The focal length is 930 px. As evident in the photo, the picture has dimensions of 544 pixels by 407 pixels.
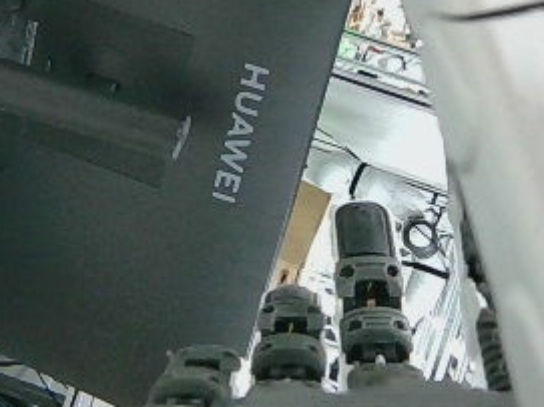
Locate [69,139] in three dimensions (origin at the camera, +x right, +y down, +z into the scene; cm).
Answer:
(-15.5, -5.0, 71.8)

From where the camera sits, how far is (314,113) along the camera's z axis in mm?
661

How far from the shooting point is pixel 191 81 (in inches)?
26.67

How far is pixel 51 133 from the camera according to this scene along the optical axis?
2.370ft

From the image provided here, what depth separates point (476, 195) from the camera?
0.307ft

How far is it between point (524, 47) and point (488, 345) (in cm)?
8.1

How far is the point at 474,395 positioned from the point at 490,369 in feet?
0.213

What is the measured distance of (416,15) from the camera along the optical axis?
10.3 cm

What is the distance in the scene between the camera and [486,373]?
0.534 ft

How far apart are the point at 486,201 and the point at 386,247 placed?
11.7cm

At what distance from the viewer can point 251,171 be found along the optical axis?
0.683 meters

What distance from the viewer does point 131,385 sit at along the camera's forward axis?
76.8 cm

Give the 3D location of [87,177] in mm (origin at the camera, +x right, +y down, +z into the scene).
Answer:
(-142, -20, 725)

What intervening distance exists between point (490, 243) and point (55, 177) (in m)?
0.671

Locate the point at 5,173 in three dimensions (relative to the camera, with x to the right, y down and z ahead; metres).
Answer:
(-0.211, -0.024, 0.749)

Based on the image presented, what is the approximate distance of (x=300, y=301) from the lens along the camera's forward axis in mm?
189

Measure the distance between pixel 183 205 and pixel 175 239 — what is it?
29 millimetres

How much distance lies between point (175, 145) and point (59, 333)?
238 mm
